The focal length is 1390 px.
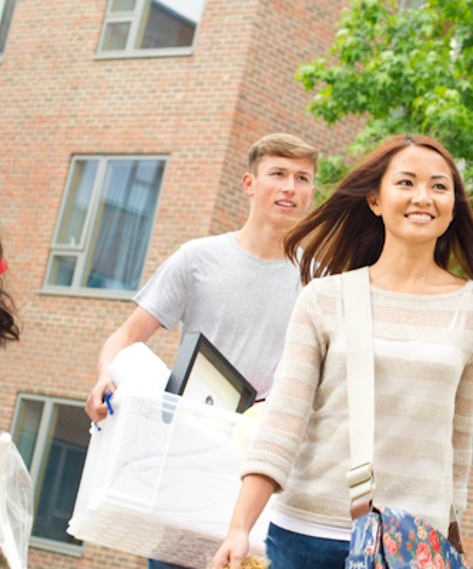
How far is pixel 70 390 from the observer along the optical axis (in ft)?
59.0

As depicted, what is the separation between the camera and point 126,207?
18451mm

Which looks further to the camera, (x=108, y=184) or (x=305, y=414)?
(x=108, y=184)

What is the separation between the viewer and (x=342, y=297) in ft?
12.0

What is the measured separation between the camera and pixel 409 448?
11.3 ft

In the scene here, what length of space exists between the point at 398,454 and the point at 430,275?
55cm

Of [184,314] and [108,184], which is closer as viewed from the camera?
[184,314]

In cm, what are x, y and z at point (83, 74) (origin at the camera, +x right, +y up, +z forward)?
(-213, 291, 1943)

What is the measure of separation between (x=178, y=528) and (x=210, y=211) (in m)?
13.5

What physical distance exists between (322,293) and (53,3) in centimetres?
1726

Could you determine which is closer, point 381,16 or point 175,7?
point 381,16

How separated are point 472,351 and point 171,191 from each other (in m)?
14.5

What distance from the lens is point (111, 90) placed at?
62.5 ft

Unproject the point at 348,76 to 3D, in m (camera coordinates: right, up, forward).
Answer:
(1.11, 2.07, 13.94)

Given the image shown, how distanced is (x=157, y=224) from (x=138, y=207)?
52cm

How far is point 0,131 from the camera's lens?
2010cm

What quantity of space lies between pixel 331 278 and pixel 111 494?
2.89 ft

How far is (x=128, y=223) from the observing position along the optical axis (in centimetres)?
1843

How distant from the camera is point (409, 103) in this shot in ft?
44.6

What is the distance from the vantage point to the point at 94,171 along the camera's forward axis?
19.0 metres

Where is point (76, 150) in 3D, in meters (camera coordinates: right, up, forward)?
(-2.20, 1.84, 19.13)

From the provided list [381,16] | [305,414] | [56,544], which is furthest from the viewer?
[56,544]

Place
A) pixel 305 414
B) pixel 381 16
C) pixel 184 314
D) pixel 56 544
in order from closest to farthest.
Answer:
1. pixel 305 414
2. pixel 184 314
3. pixel 381 16
4. pixel 56 544
